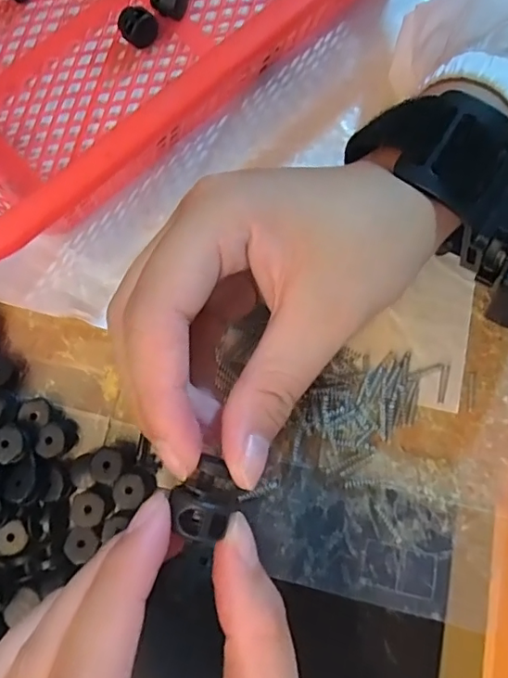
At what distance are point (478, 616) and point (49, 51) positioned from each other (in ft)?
1.033

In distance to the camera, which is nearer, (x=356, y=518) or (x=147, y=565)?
(x=147, y=565)

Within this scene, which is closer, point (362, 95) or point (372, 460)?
point (372, 460)

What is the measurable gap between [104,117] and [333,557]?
8.71 inches

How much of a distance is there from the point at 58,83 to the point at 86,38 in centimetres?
2.8

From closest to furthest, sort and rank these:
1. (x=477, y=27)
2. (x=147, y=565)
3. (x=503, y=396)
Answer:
(x=147, y=565)
(x=477, y=27)
(x=503, y=396)

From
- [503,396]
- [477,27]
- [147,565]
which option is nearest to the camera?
[147,565]

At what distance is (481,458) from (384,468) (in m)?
0.040

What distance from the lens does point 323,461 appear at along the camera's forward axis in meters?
0.220

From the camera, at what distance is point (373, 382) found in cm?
22.3

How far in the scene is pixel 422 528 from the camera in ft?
0.717

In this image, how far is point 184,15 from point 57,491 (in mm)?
229

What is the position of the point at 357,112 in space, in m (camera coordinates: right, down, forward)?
(0.050, -0.109, 0.246)

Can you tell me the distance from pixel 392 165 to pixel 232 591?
0.139 metres

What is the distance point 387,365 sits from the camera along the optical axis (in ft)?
0.742

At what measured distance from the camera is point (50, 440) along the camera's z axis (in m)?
0.212

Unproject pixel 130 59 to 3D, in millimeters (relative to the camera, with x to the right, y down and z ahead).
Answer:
(-62, -139, 247)

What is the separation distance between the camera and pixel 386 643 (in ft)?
0.694

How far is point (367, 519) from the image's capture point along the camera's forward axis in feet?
0.719

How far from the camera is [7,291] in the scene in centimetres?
22.4

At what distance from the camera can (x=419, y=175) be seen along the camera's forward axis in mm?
170

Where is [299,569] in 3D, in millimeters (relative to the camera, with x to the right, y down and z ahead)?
(18, 89, 216)

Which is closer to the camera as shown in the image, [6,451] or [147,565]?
[147,565]
